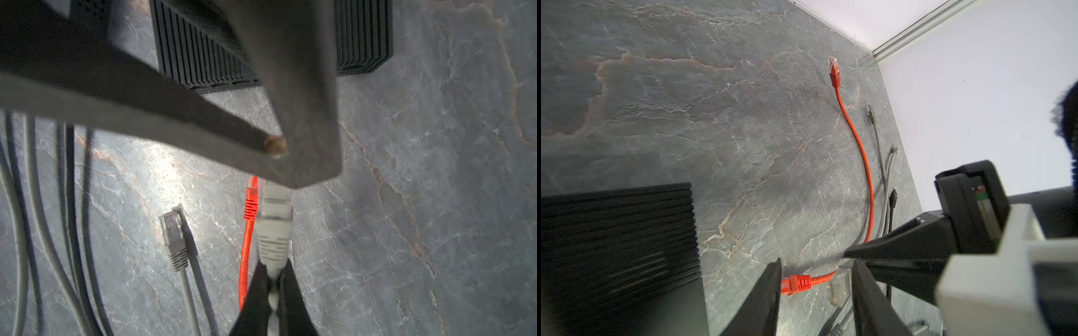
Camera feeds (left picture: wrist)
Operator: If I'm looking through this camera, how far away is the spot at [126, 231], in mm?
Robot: about 161 mm
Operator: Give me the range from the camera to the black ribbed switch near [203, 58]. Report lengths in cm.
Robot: about 11.6 cm
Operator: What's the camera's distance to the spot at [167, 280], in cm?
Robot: about 16.4 cm
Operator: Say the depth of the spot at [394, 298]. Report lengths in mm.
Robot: about 155 mm
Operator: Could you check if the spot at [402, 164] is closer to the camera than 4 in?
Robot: nope
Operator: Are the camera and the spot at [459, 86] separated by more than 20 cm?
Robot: nope
